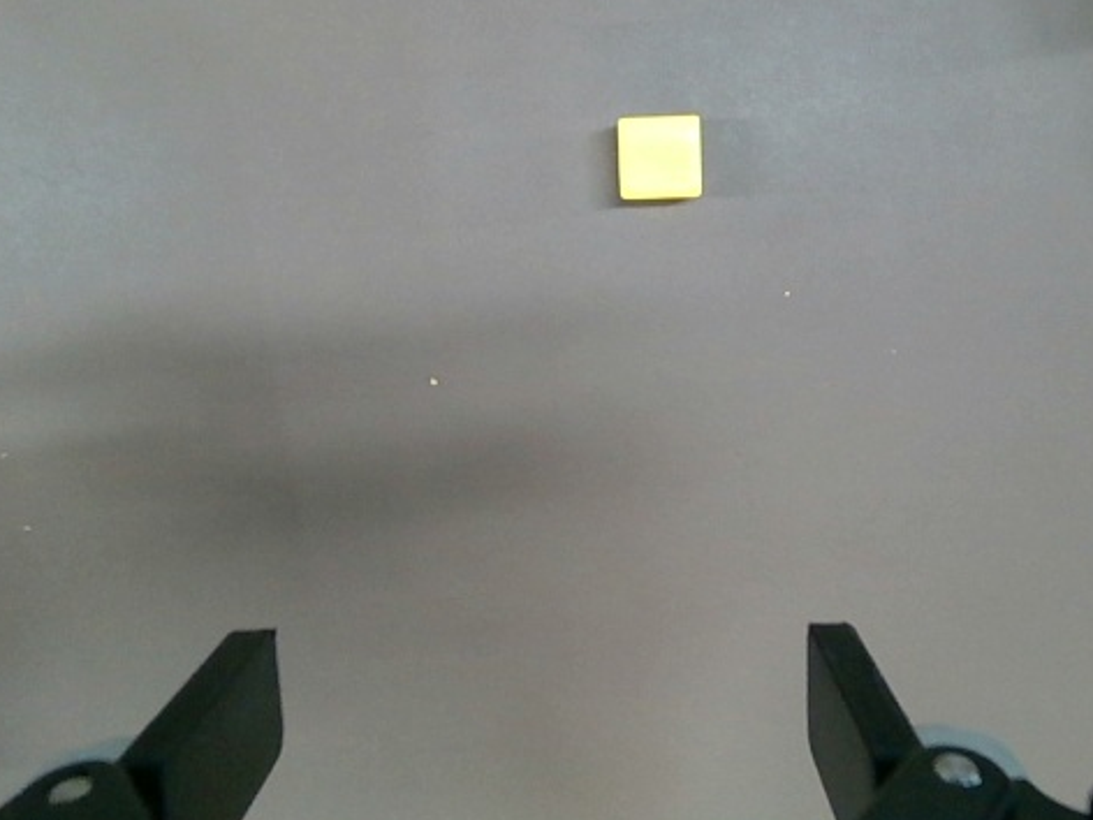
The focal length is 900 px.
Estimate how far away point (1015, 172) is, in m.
0.583
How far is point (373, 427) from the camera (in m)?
0.619
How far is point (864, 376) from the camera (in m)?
0.605
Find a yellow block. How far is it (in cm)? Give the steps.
Pixel: (656, 144)
Endpoints: (658, 116), (658, 200)
Size in pixels = 200 - 116 = 84 px
Real size ~ 5.0 cm
Depth = focal length * real size / size in pixels = 900 * 5.0 / 84 = 53.6 cm
